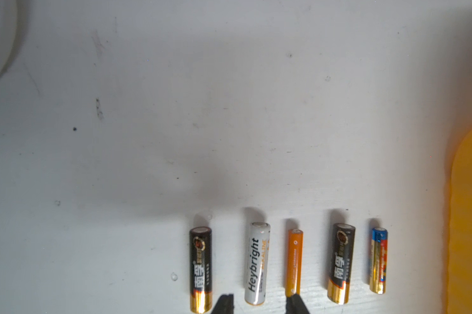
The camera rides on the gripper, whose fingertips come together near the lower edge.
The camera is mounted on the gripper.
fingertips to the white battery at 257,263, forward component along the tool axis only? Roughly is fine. 4 centimetres or so.
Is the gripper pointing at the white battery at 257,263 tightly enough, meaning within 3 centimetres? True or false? True
